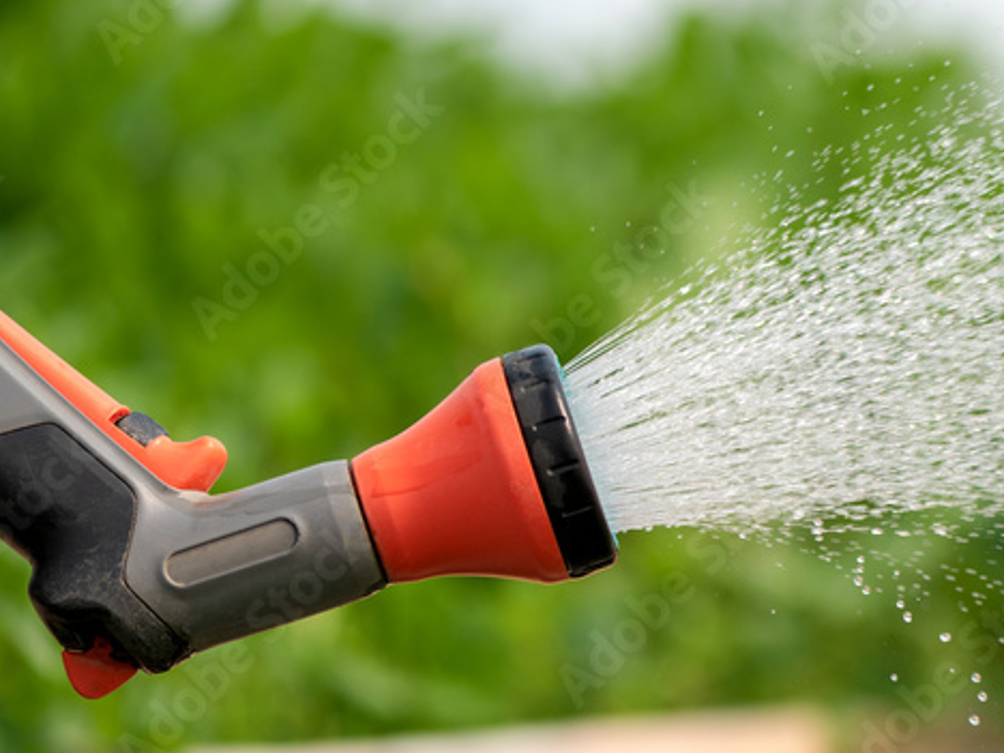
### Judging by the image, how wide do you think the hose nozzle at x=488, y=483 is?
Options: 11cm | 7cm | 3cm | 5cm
5cm

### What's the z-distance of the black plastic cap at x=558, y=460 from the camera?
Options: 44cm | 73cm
44cm

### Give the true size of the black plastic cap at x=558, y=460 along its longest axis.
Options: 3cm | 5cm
5cm

